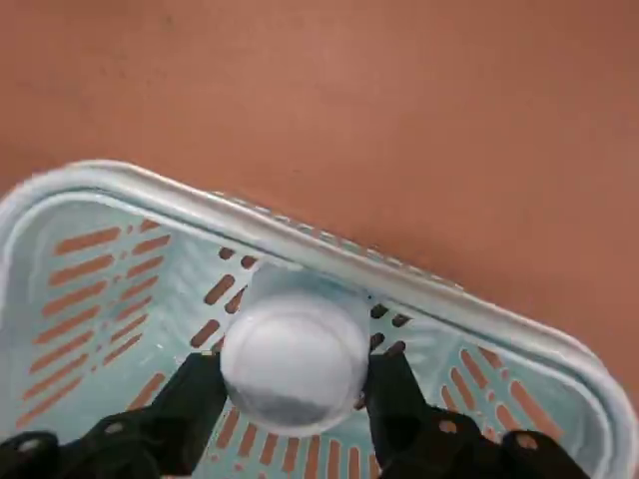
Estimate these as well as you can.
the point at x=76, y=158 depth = 295 millimeters
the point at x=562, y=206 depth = 279 millimeters
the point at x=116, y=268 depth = 232 millimeters
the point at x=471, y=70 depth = 263 millimeters
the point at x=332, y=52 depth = 267 millimeters
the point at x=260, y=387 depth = 127 millimeters
